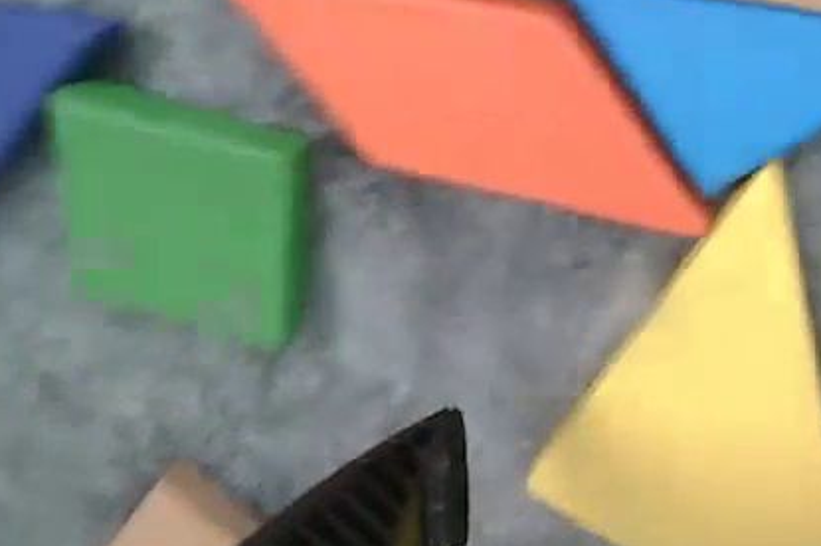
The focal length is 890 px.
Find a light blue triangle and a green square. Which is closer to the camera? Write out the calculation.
Light blue triangle: pixel (732, 64), depth ≈ 11.2 cm
Green square: pixel (179, 210), depth ≈ 13.4 cm
Compare the depths: 11.2 < 13.4
Closer to the camera: light blue triangle
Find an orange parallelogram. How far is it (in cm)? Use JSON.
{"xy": [454, 84], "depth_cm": 12.0}
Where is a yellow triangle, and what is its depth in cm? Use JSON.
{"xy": [721, 418], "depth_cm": 13.8}
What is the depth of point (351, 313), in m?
0.149
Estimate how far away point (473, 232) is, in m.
0.138
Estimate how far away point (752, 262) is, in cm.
12.4
